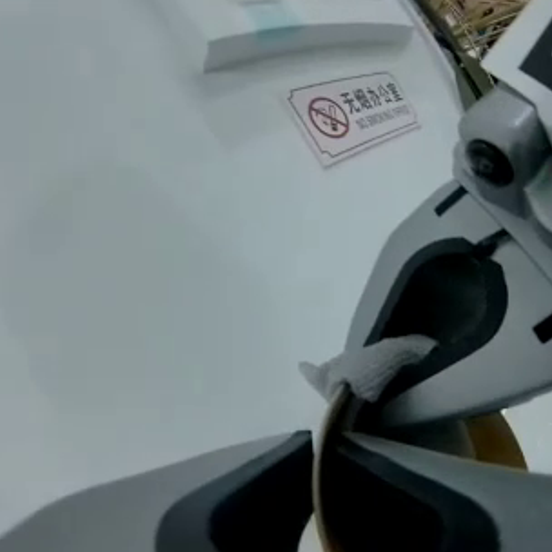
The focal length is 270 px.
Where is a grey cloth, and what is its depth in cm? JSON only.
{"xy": [365, 369], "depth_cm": 10.1}
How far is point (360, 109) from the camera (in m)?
0.37
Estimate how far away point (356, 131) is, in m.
0.36
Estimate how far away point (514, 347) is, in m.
0.07
